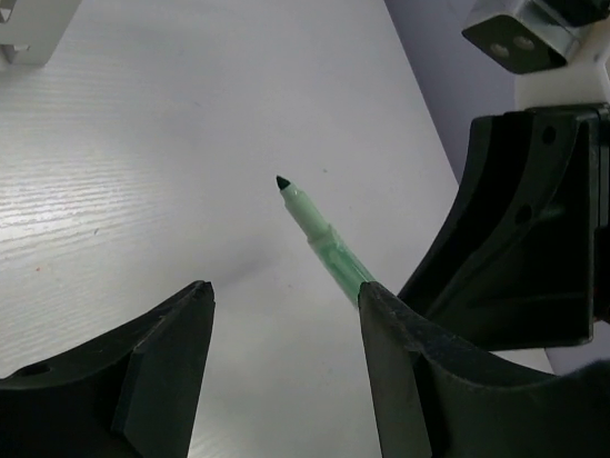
Operator: Please report the distance between the lens and the surface at x=62, y=240.
Robot: 22.8cm
Operator: How far into the scene is the surface at x=402, y=146, counting from the camera?
Robot: 55.1cm
Operator: How far back from the lens is the surface at x=323, y=227?
Robot: 18.8cm
Operator: How far is the surface at x=240, y=266 from me, looking through this camera?
Robot: 30.9cm
Operator: As seen in the photo, which lies farther from the camera: the surface at x=445, y=196 or the pen at x=321, y=236?
Robot: The surface at x=445, y=196
Operator: Camera distance of the surface at x=91, y=165?
Robot: 25.3cm
Operator: Less than 3cm between the lens and the surface at x=406, y=411? Write 1 for yes and 0 for no.
Robot: 0
